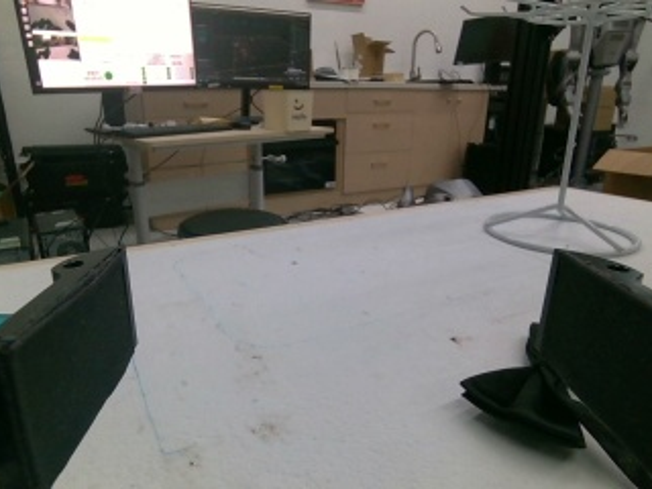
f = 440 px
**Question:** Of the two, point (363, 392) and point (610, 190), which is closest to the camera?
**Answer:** point (363, 392)

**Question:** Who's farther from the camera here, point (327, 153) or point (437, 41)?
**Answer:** point (437, 41)

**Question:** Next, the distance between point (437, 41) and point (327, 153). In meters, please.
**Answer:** roughly 1.31 m

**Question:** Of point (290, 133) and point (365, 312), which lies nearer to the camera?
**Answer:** point (365, 312)

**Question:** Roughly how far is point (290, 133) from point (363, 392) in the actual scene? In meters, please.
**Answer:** roughly 1.48 m

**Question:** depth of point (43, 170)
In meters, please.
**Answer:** roughly 2.16 m

